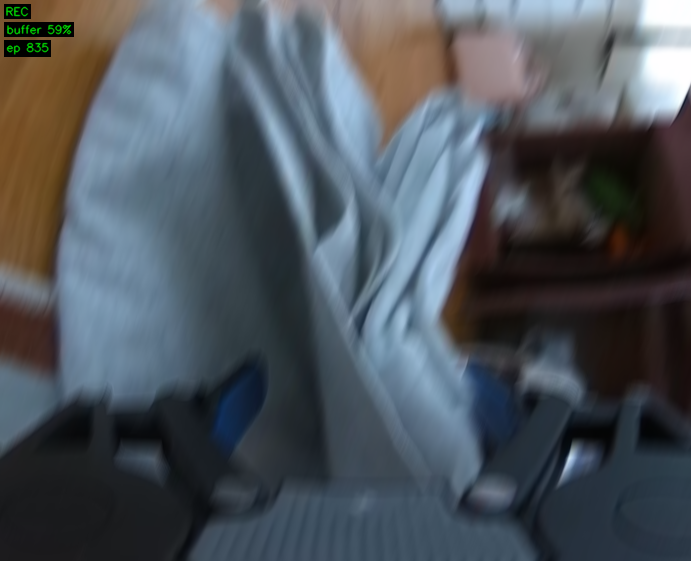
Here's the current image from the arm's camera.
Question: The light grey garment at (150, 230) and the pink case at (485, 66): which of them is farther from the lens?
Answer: The pink case

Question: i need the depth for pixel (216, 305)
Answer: 16.3 centimetres

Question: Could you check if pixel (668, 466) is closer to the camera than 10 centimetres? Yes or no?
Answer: Yes

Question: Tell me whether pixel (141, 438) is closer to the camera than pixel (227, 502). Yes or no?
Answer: No

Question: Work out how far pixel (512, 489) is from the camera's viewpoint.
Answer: 6.3 centimetres

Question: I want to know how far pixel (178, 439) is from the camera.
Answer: 7.9 centimetres

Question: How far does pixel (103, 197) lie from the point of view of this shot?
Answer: 13.8 centimetres

